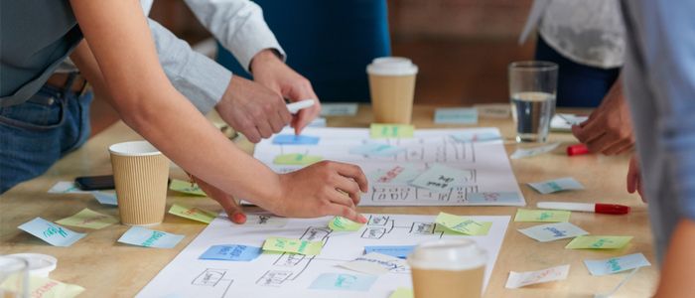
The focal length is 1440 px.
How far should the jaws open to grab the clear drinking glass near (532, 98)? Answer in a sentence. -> Side to side, the width of the clear drinking glass near (532, 98) is about 0.07 metres.
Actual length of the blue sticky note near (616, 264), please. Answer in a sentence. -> In the real world, the longest dimension of the blue sticky note near (616, 264) is about 0.07 metres.
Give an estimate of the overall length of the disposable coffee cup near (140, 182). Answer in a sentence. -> The maximum extent of the disposable coffee cup near (140, 182) is roughly 0.11 metres.
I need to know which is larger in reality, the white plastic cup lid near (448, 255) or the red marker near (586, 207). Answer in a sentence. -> Comparing the real dimensions of the white plastic cup lid near (448, 255) and the red marker near (586, 207), the bigger is the red marker.
